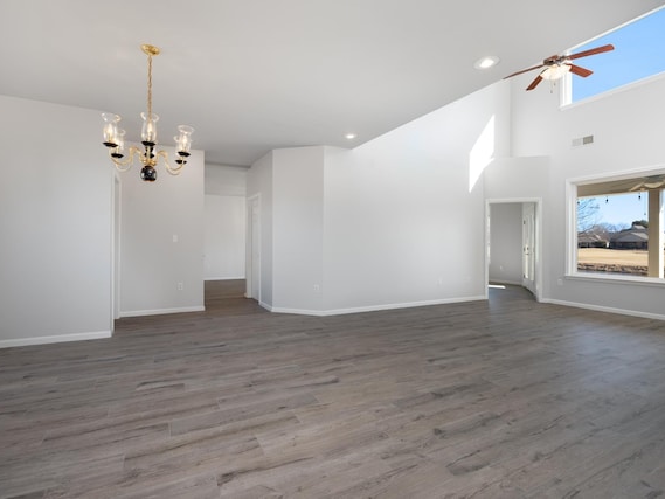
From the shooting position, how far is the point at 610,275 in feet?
19.8

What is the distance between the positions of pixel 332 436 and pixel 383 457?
349 mm

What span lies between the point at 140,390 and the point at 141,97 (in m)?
3.13

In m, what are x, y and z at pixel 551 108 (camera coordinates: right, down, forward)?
(4.61, -2.99, 6.91)

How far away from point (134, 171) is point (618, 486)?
6.53 metres

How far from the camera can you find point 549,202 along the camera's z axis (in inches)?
268

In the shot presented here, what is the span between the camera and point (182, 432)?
2.02m

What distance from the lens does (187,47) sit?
103 inches

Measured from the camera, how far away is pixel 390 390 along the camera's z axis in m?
2.67

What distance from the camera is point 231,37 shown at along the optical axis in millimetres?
2506

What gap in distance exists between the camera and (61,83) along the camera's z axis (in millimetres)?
3242

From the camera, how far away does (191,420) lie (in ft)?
7.13

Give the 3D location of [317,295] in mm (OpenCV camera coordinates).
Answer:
(-274, 789, 5506)

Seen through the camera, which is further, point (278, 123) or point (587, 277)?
point (587, 277)

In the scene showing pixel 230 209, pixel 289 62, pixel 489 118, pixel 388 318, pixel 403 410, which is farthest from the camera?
pixel 230 209

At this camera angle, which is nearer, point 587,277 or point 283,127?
point 283,127

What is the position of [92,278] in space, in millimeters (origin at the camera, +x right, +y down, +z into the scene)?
(-3049, 372, 3948)

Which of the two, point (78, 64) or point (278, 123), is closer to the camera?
point (78, 64)

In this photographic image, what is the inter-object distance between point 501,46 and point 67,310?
5349 mm

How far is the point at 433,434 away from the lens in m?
2.05

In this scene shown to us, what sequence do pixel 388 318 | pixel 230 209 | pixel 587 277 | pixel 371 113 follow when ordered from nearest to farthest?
pixel 371 113 < pixel 388 318 < pixel 587 277 < pixel 230 209

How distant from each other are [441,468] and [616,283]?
6065mm

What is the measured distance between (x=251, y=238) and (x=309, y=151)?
8.12ft
